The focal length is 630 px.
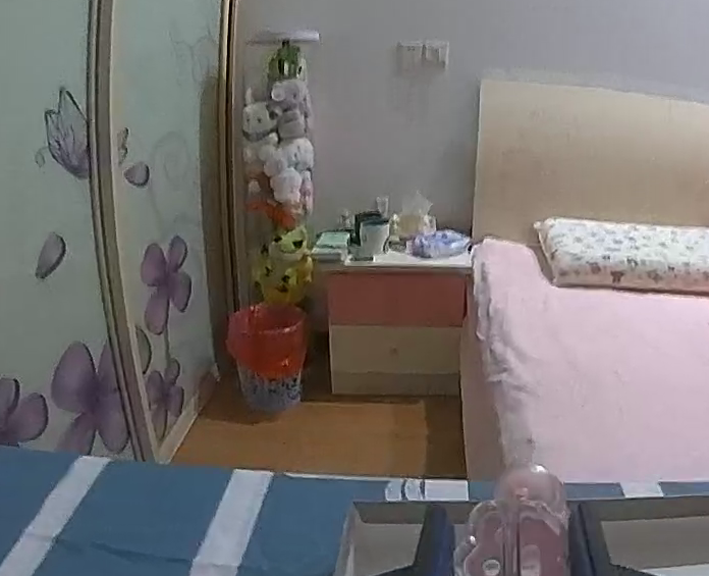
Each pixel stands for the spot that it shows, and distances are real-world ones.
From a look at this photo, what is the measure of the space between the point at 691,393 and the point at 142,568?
3.696 ft

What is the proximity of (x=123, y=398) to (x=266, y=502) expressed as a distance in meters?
1.311

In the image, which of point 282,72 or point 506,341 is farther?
point 282,72

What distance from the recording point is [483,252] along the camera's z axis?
1.999 m

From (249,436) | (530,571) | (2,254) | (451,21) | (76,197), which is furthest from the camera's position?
(451,21)

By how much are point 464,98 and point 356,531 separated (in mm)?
1973

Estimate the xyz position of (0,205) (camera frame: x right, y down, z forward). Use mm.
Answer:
(-688, -175, 1056)

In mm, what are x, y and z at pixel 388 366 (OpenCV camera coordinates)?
(110, 253, 2029)

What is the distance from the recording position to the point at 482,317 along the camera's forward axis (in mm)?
1611

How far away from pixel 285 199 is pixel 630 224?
1.181 metres

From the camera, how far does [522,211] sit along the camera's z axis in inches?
82.40

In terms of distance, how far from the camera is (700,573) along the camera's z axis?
28.2 centimetres

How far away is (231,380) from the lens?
220.9cm

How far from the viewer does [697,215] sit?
78.22 inches

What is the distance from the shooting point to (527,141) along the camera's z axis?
6.689 feet

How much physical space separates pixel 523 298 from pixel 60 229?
1.165 meters

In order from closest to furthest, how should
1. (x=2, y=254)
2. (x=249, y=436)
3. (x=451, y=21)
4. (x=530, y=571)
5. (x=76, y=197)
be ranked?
1. (x=530, y=571)
2. (x=2, y=254)
3. (x=76, y=197)
4. (x=249, y=436)
5. (x=451, y=21)

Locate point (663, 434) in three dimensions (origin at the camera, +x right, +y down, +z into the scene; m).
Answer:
(0.538, 0.254, 0.981)

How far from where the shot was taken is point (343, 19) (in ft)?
6.803

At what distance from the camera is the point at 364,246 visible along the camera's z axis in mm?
2014

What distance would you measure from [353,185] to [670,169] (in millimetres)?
1119

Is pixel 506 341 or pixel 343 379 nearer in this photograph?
pixel 506 341

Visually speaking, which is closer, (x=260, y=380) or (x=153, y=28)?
(x=153, y=28)
